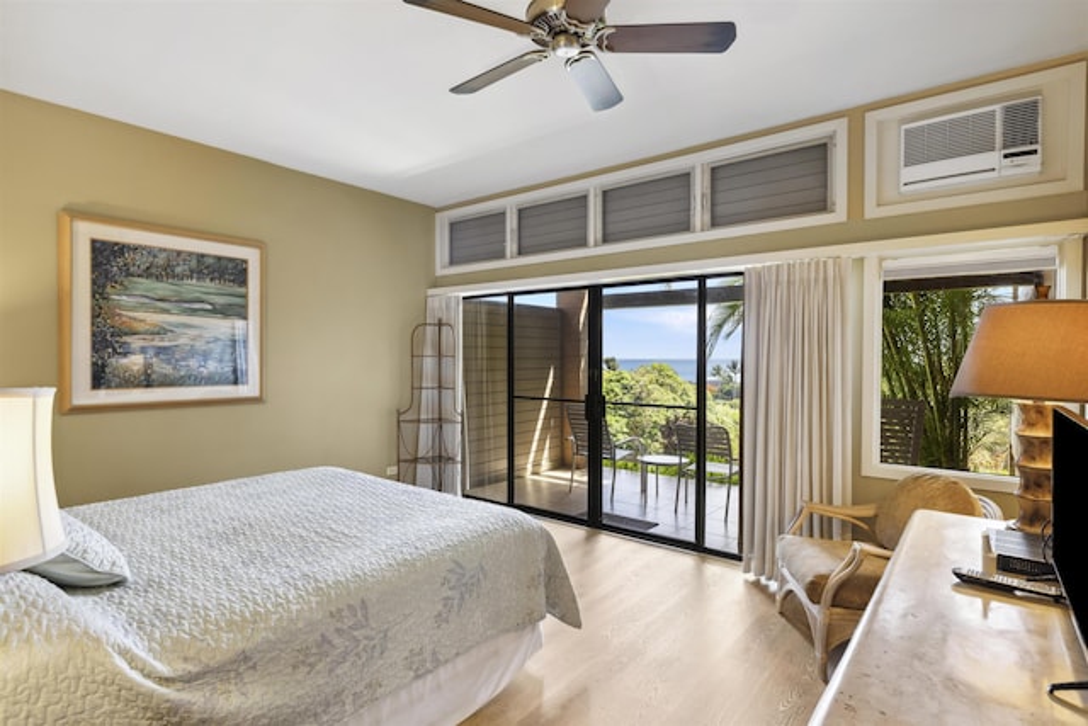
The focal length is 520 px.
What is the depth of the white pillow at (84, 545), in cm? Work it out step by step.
Edges: (26, 569), (130, 578)
Physical size across the line of sight: about 29.7 cm
Size in pixels = sqrt((130 - 26)^2 + (578 - 569)^2) = 104 px
Depth = focal length * physical size / size in pixels = 520 * 29.7 / 104 = 148.5 cm
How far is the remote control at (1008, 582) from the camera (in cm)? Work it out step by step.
Edges: (952, 574), (1063, 594)
Physical size across the line of sight: about 27.2 cm
Size in pixels = sqrt((1063 - 952)^2 + (594 - 574)^2) = 113 px
Depth = focal length * physical size / size in pixels = 520 * 27.2 / 113 = 125.2 cm
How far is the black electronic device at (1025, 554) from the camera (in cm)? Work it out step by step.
Edges: (989, 548), (1050, 549)
Physical size across the line of sight: about 16.9 cm
Size in pixels = sqrt((1050 - 989)^2 + (549 - 548)^2) = 61 px
Depth = focal length * physical size / size in pixels = 520 * 16.9 / 61 = 144.1 cm
